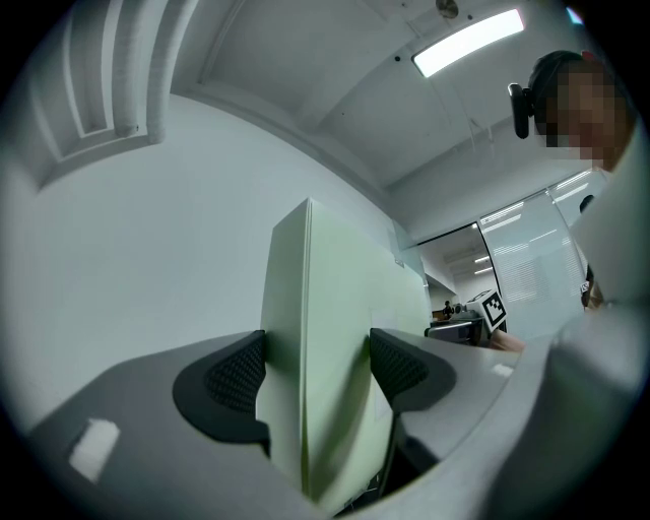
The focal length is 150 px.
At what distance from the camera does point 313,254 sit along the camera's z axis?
88 millimetres

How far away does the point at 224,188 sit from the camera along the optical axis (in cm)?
58.1

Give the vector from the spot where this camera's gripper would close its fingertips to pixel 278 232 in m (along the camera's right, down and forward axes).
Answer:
(-0.042, -0.073, 0.002)

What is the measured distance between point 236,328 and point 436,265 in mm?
4957

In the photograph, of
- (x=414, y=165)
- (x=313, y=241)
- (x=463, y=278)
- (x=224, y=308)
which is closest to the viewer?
(x=313, y=241)

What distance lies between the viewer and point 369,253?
0.119m

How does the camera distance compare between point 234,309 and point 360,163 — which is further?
point 360,163

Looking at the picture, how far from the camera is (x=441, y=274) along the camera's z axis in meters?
4.154

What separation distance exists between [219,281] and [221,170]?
0.528 m

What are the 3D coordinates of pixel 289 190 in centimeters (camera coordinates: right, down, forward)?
(-19.7, -39.3, 83.6)

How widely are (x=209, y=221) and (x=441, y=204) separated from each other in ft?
8.854

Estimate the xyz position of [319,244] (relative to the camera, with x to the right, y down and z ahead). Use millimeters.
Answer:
(-3, -8, 94)

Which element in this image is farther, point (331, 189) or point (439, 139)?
point (439, 139)

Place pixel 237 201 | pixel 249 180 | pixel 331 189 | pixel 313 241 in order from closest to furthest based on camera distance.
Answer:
1. pixel 313 241
2. pixel 237 201
3. pixel 249 180
4. pixel 331 189

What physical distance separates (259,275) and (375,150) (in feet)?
7.720

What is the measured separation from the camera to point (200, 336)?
0.383 meters

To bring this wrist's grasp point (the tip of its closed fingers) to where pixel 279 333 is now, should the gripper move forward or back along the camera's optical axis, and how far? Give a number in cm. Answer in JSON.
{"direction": "back", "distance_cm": 3.0}

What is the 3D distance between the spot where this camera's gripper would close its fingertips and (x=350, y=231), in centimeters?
7.5

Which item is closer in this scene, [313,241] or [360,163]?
[313,241]

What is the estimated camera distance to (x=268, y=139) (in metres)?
0.856

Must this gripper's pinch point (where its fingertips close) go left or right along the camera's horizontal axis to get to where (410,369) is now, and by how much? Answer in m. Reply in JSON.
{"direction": "right", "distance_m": 0.028}

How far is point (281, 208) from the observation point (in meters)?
0.758

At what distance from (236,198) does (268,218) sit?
6.88 inches

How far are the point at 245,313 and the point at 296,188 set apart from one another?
736 millimetres

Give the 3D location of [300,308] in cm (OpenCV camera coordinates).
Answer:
(-1.2, 2.5, 7.4)

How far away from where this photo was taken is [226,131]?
2.153ft

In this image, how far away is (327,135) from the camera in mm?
1723
